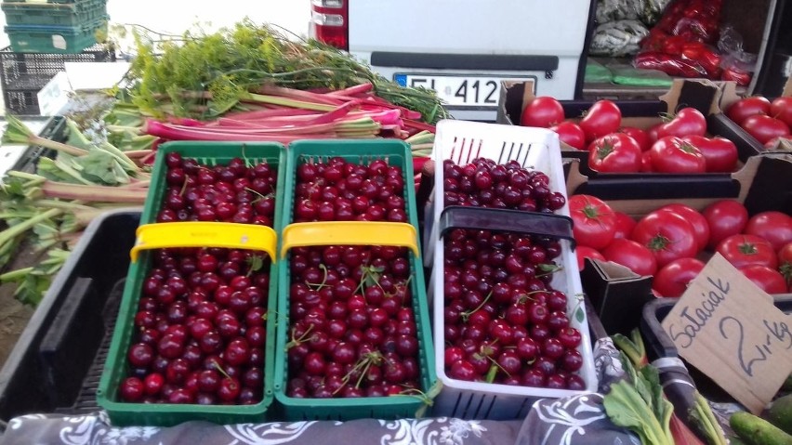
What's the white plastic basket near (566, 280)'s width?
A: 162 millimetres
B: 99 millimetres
A
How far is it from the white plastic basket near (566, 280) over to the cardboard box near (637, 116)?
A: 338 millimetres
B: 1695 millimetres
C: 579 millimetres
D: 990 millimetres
C
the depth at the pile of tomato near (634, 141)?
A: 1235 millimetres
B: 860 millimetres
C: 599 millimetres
A
